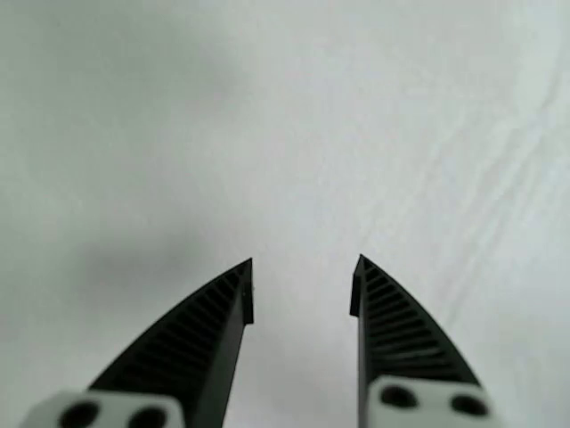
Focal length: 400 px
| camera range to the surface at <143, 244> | 230 mm |
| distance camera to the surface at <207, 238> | 224 mm |
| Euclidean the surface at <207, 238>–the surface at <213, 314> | 119 mm |
